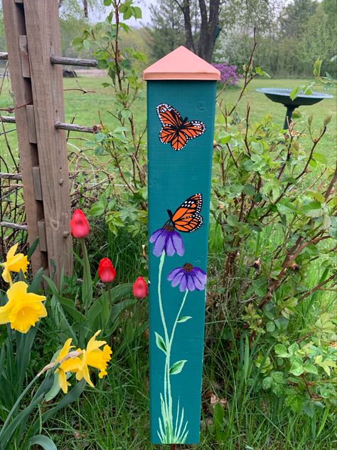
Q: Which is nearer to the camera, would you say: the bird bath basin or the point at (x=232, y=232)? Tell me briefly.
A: The point at (x=232, y=232), by the look of it.
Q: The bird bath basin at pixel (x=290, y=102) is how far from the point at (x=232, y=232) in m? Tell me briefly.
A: About 1.97 metres.
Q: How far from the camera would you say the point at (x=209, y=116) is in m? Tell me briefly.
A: About 1.76 metres from the camera.
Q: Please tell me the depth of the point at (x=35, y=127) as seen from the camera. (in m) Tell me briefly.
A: Maybe 2.56 metres.
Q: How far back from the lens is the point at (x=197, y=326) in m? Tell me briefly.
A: Looks like 2.00 metres.
